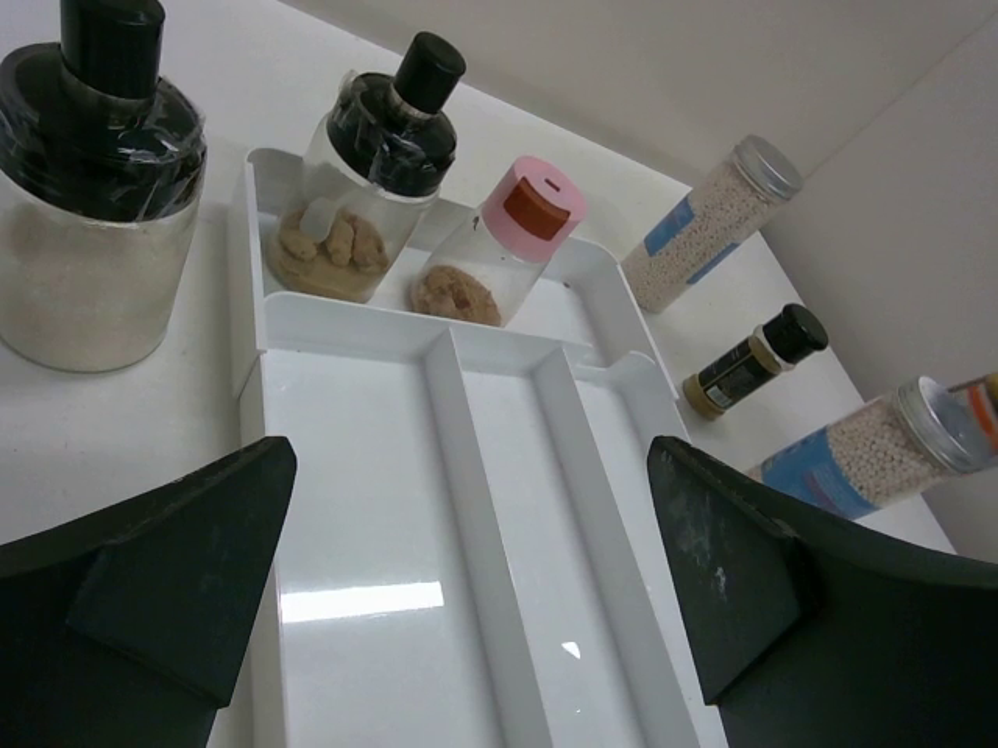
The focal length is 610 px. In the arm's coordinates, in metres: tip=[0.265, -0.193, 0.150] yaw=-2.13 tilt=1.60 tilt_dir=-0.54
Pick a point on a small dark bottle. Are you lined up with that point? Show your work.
Small dark bottle: pixel (791, 335)
Spot straight below the gripper: (289, 621)
Error right in the image ≈ 0.275 m
Error up in the image ≈ 0.217 m
Image right, in the arm's axes = (cos(yaw), sin(yaw)) = (cos(-2.13), sin(-2.13)) = (-0.531, -0.848)
Image up, in the arm's axes = (-sin(yaw), cos(yaw)) = (0.848, -0.531)
Move = error right × image right + error up × image up = 0.275 × (-0.531, -0.848) + 0.217 × (0.848, -0.531) = (0.038, -0.348) m
Target = tip + move = (0.265, -0.193) + (0.038, -0.348) = (0.303, -0.541) m
Length of the move = √(0.038² + (-0.348)²) = 0.350 m
Lined up (within 0.02 m)? 0.350 ≥ 0.02, so no
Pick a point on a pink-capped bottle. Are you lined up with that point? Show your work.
Pink-capped bottle: pixel (487, 265)
Spot straight below the gripper: (289, 621)
Error right in the image ≈ 0.049 m
Error up in the image ≈ 0.183 m
Image right, in the arm's axes = (cos(yaw), sin(yaw)) = (cos(-2.13), sin(-2.13)) = (-0.531, -0.848)
Image up, in the arm's axes = (-sin(yaw), cos(yaw)) = (0.848, -0.531)
Move = error right × image right + error up × image up = 0.049 × (-0.531, -0.848) + 0.183 × (0.848, -0.531) = (0.129, -0.139) m
Target = tip + move = (0.265, -0.193) + (0.129, -0.139) = (0.394, -0.332) m
Length of the move = √(0.129² + (-0.139)²) = 0.190 m
Lined up (within 0.02 m)? 0.190 ≥ 0.02, so no
